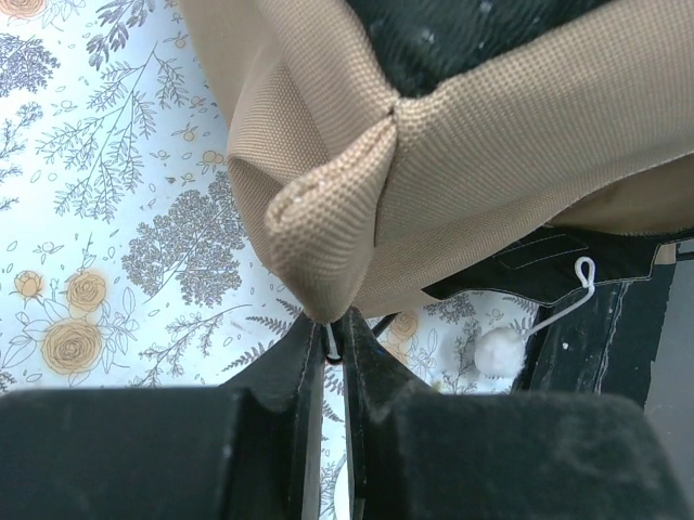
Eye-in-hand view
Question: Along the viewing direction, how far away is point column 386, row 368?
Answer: Approximately 8.9cm.

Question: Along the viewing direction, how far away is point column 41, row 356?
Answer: Approximately 29.9cm.

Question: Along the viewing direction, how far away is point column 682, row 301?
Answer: Approximately 43.3cm.

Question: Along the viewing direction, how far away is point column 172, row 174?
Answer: Approximately 34.4cm.

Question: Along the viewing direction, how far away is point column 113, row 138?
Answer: Approximately 33.9cm.

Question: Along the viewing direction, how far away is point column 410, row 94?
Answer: Approximately 7.2cm.

